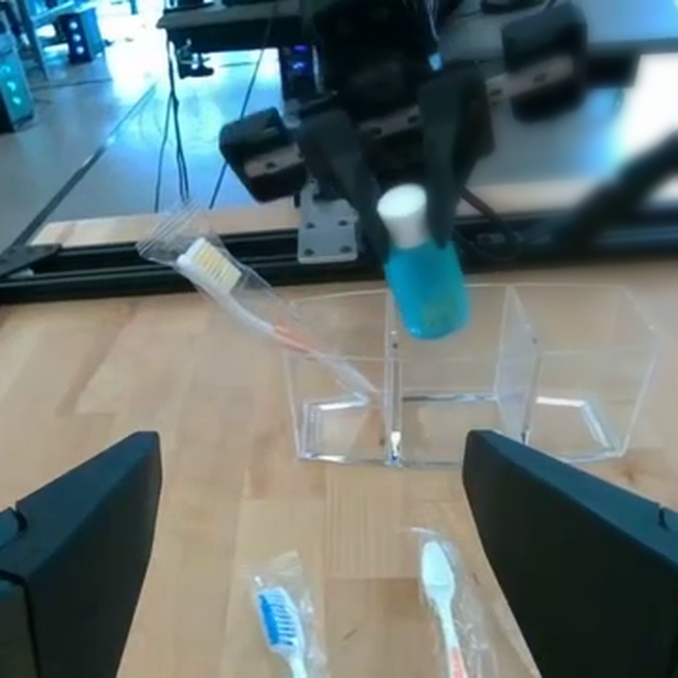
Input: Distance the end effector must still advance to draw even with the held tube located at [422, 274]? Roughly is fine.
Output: 184 mm
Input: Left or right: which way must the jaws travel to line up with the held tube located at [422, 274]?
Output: Right
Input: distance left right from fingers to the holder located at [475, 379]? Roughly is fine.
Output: 133 mm right
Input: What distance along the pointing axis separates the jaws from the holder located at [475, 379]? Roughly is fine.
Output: 268 mm
